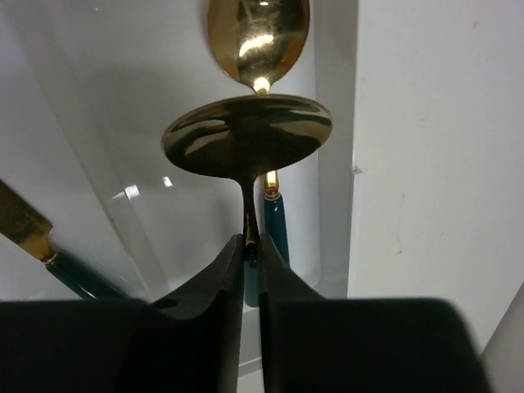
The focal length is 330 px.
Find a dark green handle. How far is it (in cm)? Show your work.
Pixel: (92, 286)
Opposite edges: (78, 294), (93, 272)
Apparent size = √((93 - 78)² + (294 - 272)²) = 27 px
Real size ≈ 1.3 cm
Distance from the camera = focal length × real size / apparent size = 330 × 1.3 / 27 = 15.9 cm
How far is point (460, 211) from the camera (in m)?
0.250
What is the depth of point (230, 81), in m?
0.140
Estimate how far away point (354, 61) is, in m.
0.121
